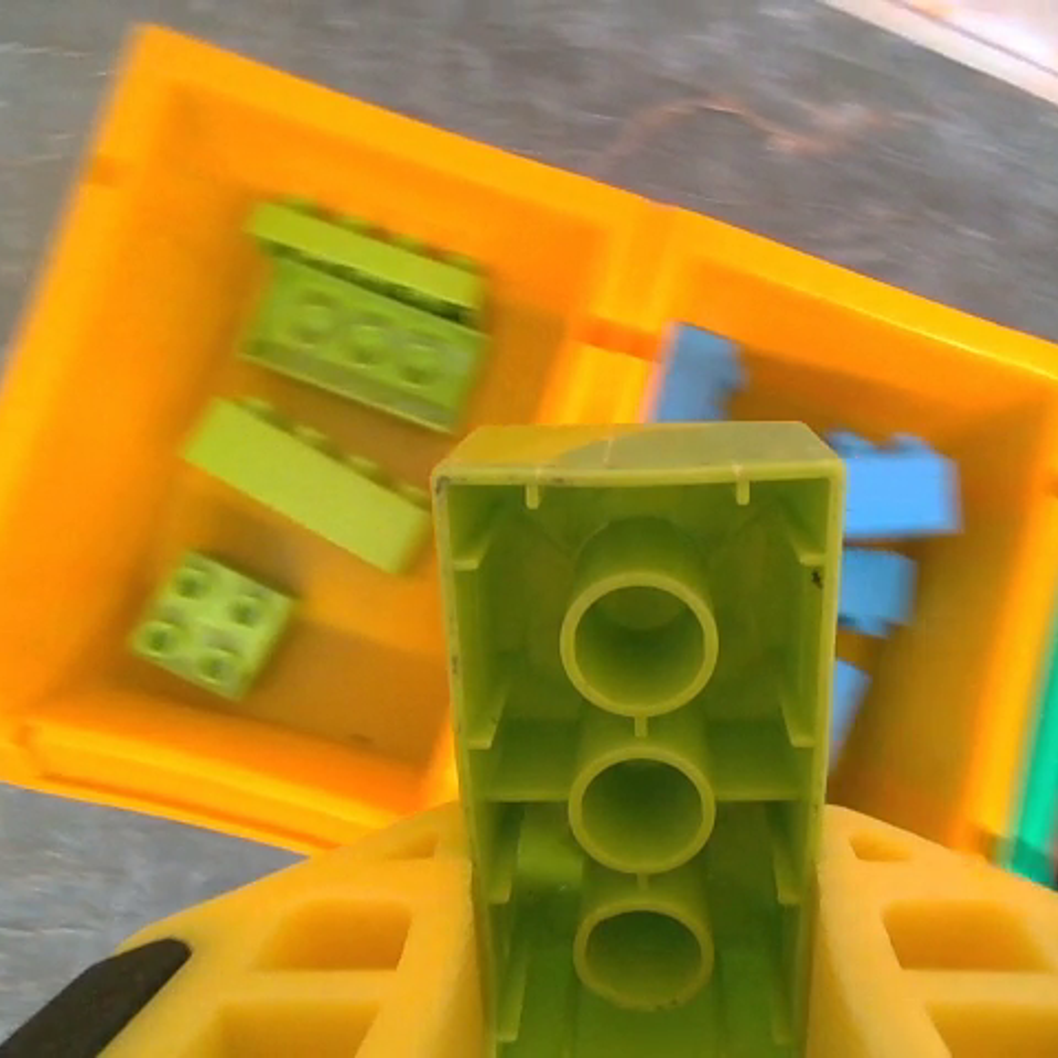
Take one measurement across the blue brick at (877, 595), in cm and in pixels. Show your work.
Physical size ≈ 2.5 cm
Edge pixels: (877, 552), (877, 633)
Size in pixels = 633 - 552 = 81 px
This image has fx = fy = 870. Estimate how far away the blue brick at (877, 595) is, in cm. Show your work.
Distance = focal length · physical size / size in pixels = 870 · 2.5 / 81 = 26.9 cm
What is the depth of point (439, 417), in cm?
25.6
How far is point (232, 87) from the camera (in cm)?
19.0
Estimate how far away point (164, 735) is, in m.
0.218
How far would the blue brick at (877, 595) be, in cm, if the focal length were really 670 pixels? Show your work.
Distance = focal length · physical size / size in pixels = 670 · 2.5 / 81 = 20.7 cm
